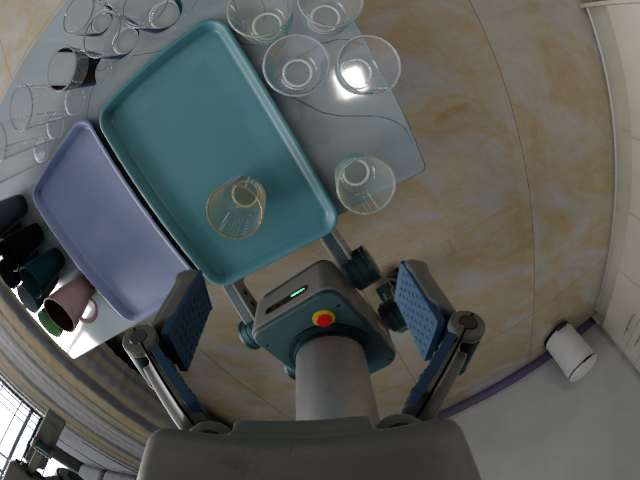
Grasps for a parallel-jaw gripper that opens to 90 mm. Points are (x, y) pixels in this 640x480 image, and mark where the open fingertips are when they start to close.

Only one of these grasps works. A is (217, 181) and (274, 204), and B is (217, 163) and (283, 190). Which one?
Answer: A

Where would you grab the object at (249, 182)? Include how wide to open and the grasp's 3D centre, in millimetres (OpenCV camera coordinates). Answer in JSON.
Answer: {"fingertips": [[218, 177], [272, 209]], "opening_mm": 90, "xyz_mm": [-104, -65, 377]}

